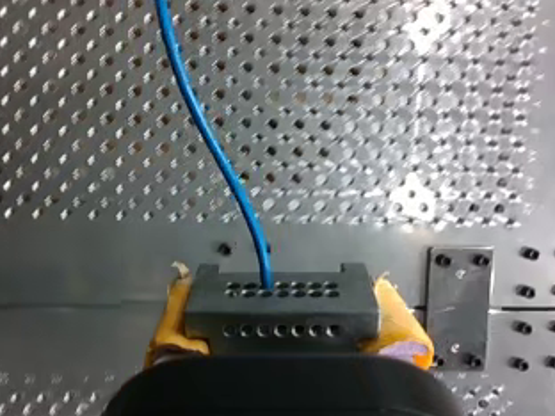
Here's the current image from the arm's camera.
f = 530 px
which one is more distant the spot at pixel (72, 120) or the grey connector block at pixel (280, 319)
A) the grey connector block at pixel (280, 319)
B) the spot at pixel (72, 120)
B
Estimate the distance between the camera and the spot at pixel (146, 68).
A) 2063 mm
B) 679 mm
C) 390 mm
D) 1184 mm
C
Between the grey connector block at pixel (280, 319) and the spot at pixel (541, 212), how far is it?
A) 380 mm
B) 1312 mm
C) 706 mm
A
Between the spot at pixel (143, 130) and the spot at pixel (530, 160), how far is it?
A) 165 mm
B) 297 mm
B
Where along the depth axis is the spot at pixel (541, 212), counting from the camera?
A) 261 mm
B) 426 mm
B
How far from the camera would you say the spot at pixel (530, 160) is?
A) 421 mm
B) 55 mm
C) 213 mm
D) 108 mm
A
Length of the straight line joining the spot at pixel (458, 313) and the spot at pixel (72, 329)?
A) 3006 mm
B) 646 mm
C) 300 mm
D) 1394 mm
C
what depth is the spot at pixel (143, 130) at
A) 901 mm
B) 596 mm
C) 1363 mm
D) 394 mm
D
